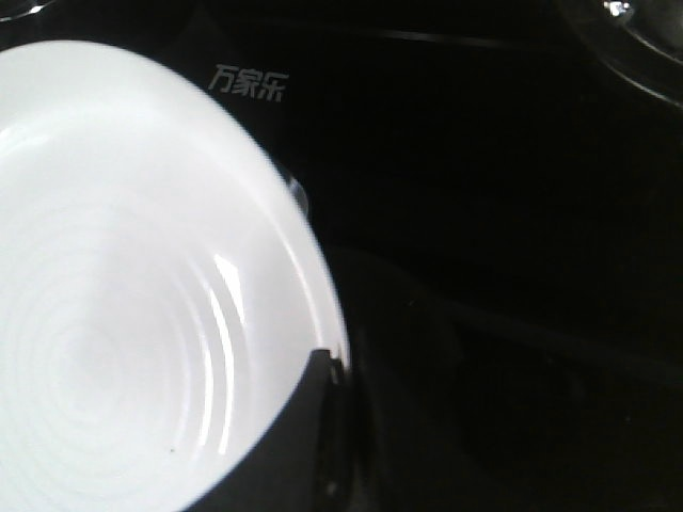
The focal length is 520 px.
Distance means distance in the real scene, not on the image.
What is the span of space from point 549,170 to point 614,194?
0.083 ft

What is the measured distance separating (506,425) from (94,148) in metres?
0.165

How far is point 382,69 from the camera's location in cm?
24.5

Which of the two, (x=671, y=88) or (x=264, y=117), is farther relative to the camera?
(x=264, y=117)

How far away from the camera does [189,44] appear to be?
11.34 inches

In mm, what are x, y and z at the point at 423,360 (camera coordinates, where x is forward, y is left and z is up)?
(206, -33, -45)

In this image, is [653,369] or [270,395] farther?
[653,369]

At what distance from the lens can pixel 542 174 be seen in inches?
8.32

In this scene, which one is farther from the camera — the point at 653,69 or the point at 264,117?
the point at 264,117

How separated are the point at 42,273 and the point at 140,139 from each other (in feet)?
0.148

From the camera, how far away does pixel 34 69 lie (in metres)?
0.137

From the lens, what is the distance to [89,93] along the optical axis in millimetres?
136

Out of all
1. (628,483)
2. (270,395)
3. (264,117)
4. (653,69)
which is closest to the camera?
(270,395)

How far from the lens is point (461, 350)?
20.4 centimetres

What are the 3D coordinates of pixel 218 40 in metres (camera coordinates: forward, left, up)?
(0.281, 0.064, 0.108)

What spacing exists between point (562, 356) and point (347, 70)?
0.157 metres

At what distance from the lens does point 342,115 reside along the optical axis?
246 mm

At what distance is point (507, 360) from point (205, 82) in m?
0.200

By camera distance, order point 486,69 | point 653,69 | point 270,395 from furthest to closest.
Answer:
point 486,69 > point 653,69 > point 270,395

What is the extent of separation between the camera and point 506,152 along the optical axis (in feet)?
0.716

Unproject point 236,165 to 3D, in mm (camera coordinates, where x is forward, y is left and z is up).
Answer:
(132, 25, 19)

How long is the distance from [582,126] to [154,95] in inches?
6.43

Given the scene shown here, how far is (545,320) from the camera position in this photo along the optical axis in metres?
0.198
